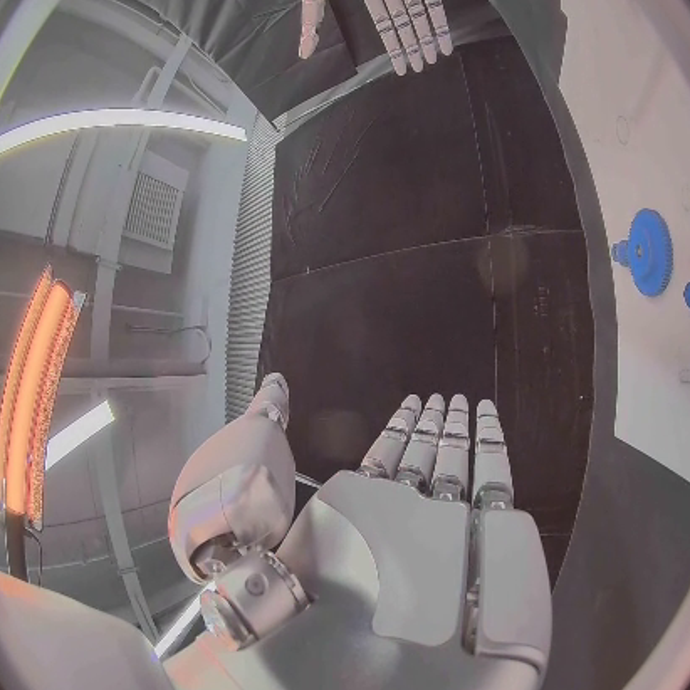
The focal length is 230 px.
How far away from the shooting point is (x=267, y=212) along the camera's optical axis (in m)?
1.191

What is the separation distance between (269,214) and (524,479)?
1.477m

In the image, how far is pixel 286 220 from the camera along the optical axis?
3.591ft

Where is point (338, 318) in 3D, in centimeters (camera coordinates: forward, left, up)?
(88.7, 2.6, 8.4)

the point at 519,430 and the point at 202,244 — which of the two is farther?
the point at 202,244

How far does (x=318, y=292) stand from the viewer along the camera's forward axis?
95.0cm

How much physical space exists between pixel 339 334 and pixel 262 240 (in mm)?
702

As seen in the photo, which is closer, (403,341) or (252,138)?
(403,341)

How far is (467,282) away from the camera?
0.638 metres

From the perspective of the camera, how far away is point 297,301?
1011 millimetres

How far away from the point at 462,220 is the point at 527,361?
0.409m

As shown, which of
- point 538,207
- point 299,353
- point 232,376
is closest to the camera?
point 538,207

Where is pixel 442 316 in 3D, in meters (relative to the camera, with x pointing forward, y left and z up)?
(0.677, -0.305, 0.072)

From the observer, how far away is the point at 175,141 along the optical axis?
139.3cm

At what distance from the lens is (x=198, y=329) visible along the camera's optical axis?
4.846ft

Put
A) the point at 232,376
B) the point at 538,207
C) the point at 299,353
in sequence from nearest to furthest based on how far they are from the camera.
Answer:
the point at 538,207 < the point at 299,353 < the point at 232,376

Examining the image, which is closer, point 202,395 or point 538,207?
point 538,207

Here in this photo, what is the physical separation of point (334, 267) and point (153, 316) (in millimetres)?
1535

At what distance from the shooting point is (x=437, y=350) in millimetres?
680

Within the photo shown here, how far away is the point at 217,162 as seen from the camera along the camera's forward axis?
1.596m

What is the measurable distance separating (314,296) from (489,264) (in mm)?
673

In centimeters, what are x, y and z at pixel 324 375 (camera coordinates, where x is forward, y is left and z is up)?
(90.9, 8.1, -9.6)

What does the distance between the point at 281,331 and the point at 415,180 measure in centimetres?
77.9
